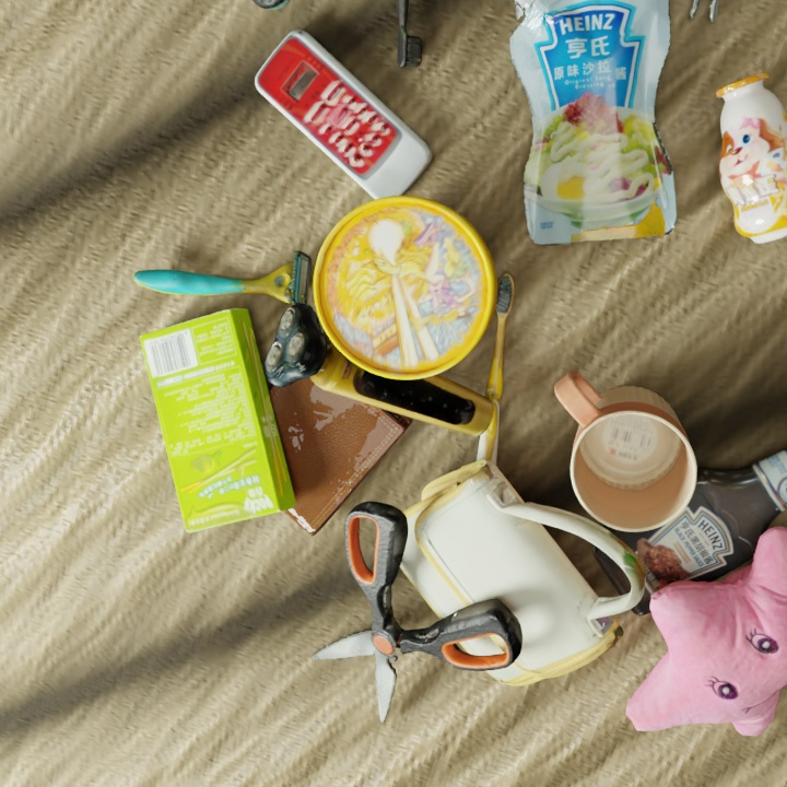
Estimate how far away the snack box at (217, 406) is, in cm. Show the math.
Edge pixels: (193, 319), (244, 520)
Physical span across the view ≈ 15.7 cm
Apparent span = √((244 − 193)² + (520 − 319)²) = 207 px
Focal length ≈ 1000 px
Depth = focal length × physical span ÷ apparent span = 1000 × 15.7 ÷ 207 = 75.8 cm
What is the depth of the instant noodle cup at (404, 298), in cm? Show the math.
Edge pixels: (403, 195), (403, 380)
Physical span across the view ≈ 12.8 cm
Apparent span = 380 − 195 = 185 px
Depth = focal length × physical span ÷ apparent span = 1000 × 12.8 ÷ 185 = 69.2 cm
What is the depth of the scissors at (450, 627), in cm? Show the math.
Edge pixels: (350, 511), (516, 659)
Physical span across the view ≈ 16.5 cm
Apparent span = √((516 − 350)² + (659 − 511)²) = 222 px
Depth = focal length × physical span ÷ apparent span = 1000 × 16.5 ÷ 222 = 74.3 cm
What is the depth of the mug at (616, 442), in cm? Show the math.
Edge pixels: (625, 386), (625, 533)
Physical span across the view ≈ 10.4 cm
Apparent span = 533 − 386 = 147 px
Depth = focal length × physical span ÷ apparent span = 1000 × 10.4 ÷ 147 = 70.7 cm
